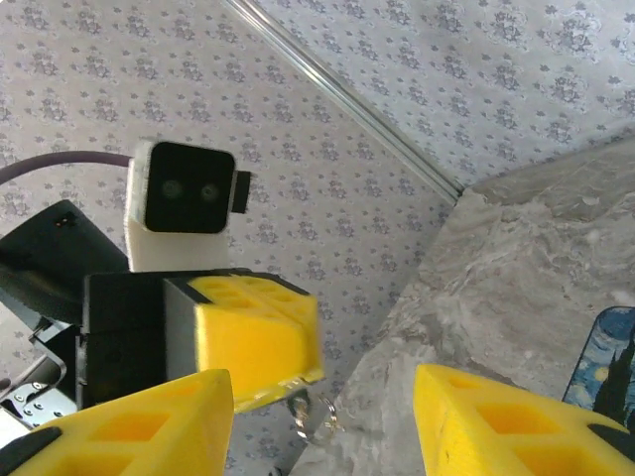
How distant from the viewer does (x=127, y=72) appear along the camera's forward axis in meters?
0.754

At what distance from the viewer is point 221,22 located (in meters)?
0.817

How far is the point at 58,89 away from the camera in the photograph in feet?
2.346

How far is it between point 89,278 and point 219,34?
807 millimetres

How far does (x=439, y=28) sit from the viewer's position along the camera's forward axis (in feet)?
1.997

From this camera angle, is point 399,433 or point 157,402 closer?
point 157,402

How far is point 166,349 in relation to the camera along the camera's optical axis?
15.5cm

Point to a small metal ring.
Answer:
[316, 419]

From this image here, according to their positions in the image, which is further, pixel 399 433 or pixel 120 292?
pixel 399 433

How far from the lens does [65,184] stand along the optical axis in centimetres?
70.7

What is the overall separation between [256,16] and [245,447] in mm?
892

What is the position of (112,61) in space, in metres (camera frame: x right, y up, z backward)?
(-0.402, 0.344, -0.748)

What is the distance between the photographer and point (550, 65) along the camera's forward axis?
55.0 centimetres

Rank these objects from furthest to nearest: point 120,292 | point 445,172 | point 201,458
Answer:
point 445,172 > point 120,292 > point 201,458

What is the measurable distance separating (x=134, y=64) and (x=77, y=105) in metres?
0.134

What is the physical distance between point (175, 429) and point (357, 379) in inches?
28.13

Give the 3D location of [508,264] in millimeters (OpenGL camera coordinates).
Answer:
(287, -39, -583)

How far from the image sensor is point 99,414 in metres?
0.069
